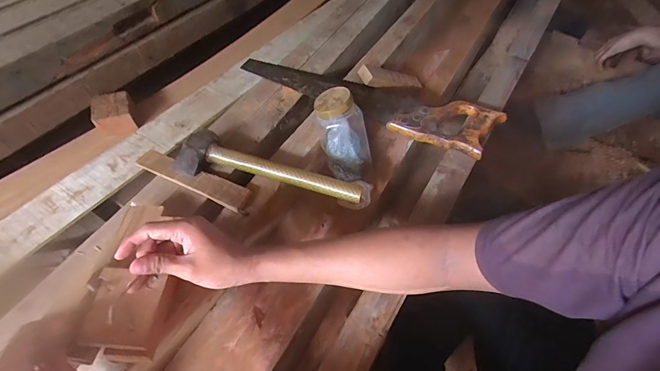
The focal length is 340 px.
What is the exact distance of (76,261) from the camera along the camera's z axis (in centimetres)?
46.9

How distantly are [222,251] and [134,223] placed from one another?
17.7 centimetres

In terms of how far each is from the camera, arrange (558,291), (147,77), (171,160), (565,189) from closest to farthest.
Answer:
(558,291) < (171,160) < (147,77) < (565,189)

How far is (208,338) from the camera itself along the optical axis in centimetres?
48.1

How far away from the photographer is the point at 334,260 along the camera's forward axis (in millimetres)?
405

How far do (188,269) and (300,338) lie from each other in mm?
205

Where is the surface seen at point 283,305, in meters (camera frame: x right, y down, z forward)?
(-0.068, 0.175, 0.490)

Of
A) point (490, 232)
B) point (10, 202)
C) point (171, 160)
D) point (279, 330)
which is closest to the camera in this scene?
point (490, 232)

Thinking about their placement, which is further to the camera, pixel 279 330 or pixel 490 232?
pixel 279 330

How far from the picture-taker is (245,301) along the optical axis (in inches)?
19.86

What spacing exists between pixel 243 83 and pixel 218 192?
0.472 metres

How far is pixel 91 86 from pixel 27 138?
18.7 cm

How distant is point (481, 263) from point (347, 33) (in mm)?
616

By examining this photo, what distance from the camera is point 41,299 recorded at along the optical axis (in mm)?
436

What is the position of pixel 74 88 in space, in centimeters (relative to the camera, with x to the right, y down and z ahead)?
(-62.6, -23.8, 82.4)

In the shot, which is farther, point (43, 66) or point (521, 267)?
point (43, 66)

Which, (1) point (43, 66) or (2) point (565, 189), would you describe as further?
(2) point (565, 189)

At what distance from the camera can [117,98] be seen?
0.825m

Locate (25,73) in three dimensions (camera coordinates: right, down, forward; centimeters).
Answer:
(-67.1, -24.8, 74.1)

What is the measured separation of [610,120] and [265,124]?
0.981 m

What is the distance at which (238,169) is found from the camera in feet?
1.780

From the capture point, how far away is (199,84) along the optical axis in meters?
1.036

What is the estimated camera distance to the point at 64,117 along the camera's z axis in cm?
83.8
